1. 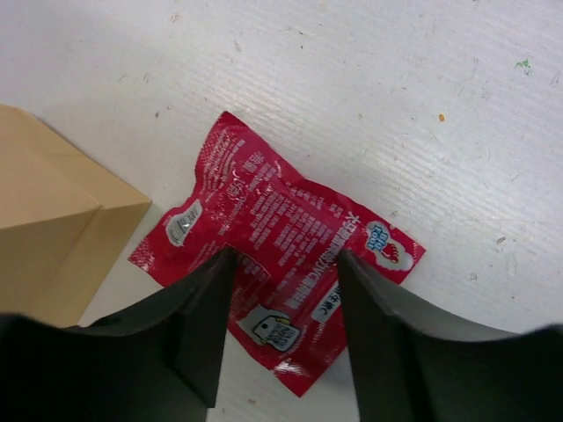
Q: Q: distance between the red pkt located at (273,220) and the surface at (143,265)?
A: 2.5 inches.
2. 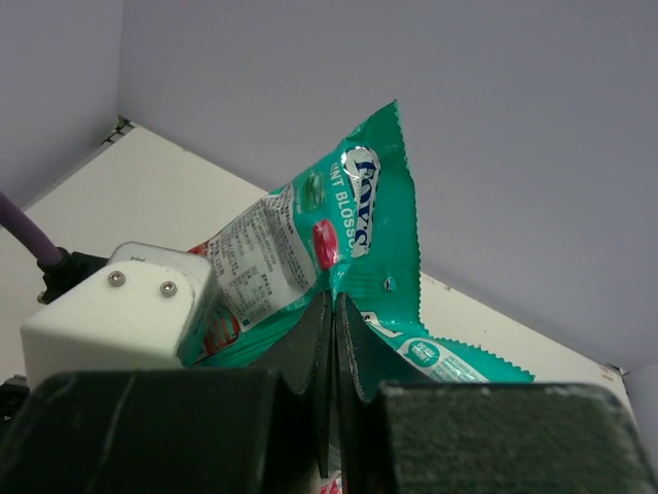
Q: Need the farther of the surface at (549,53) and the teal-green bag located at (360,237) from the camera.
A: The surface at (549,53).
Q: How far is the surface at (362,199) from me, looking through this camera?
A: 5.8 inches.
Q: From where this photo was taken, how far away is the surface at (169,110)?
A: 27.4 inches.
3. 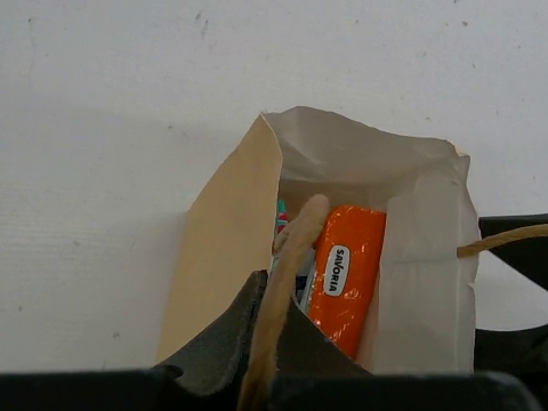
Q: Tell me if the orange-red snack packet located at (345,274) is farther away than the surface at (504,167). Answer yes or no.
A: No.
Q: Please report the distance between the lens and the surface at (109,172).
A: 12.7 inches.
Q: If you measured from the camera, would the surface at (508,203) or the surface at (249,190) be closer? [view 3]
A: The surface at (249,190).
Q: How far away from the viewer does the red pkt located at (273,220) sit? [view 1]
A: 5.5 inches.
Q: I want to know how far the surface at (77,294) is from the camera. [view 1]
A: 6.3 inches.
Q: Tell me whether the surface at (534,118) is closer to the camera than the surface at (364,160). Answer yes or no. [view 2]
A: No.
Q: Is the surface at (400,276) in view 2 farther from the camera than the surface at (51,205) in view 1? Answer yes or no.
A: Yes.
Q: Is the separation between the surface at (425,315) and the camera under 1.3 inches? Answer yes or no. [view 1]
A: No.
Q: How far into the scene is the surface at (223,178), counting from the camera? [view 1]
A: 5.6 inches.
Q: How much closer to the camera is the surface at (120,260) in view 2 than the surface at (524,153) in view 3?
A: 11.2 inches.
